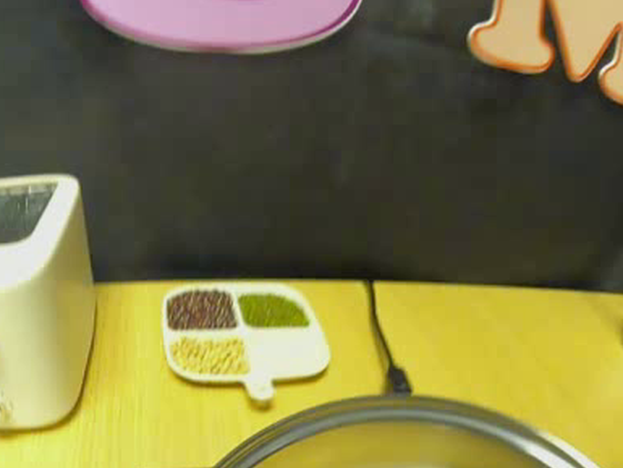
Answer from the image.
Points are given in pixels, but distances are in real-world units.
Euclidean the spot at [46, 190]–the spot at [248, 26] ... 26 centimetres
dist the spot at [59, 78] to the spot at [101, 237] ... 20 centimetres
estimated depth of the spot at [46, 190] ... 42 centimetres
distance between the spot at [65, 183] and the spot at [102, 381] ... 20 centimetres
